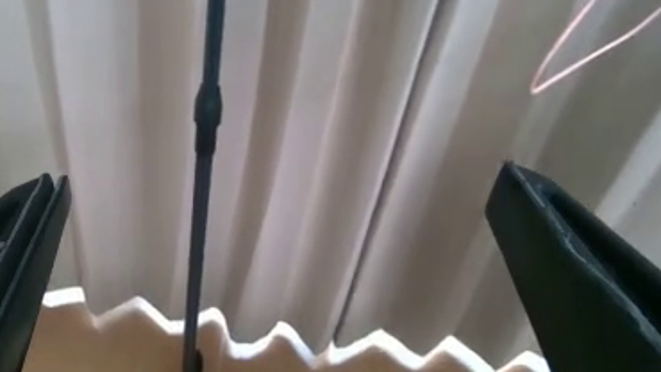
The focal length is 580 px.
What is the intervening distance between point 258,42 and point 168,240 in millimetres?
506

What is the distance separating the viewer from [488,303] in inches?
55.11

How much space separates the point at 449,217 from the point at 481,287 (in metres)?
0.272

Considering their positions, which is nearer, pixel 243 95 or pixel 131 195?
pixel 243 95

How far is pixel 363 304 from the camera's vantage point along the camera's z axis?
1334 mm

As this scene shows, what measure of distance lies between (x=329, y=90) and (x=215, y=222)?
37.8 cm

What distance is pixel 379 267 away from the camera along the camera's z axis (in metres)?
1.252

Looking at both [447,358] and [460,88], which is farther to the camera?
[447,358]

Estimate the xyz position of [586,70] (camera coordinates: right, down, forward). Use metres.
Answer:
(0.397, -0.181, 1.010)

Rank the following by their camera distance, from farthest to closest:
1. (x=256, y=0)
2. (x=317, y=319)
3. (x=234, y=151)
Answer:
(x=317, y=319) > (x=234, y=151) > (x=256, y=0)

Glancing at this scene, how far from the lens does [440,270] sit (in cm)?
128.1

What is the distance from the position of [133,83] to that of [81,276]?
1.840 ft

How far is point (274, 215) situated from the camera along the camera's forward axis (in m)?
1.149

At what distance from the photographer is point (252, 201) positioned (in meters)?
1.135

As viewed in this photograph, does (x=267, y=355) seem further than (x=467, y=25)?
Yes

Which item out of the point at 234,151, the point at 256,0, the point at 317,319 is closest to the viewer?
the point at 256,0

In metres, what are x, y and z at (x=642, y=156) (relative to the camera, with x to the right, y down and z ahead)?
(0.515, -0.048, 1.080)

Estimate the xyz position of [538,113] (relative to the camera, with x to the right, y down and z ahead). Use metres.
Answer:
(0.331, -0.117, 1.026)

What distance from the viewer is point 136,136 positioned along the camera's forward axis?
3.551 ft

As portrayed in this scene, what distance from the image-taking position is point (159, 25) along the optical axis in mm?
930

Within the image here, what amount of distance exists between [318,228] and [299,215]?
55 mm

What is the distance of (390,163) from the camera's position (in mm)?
1053

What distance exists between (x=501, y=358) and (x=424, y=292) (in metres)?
0.298
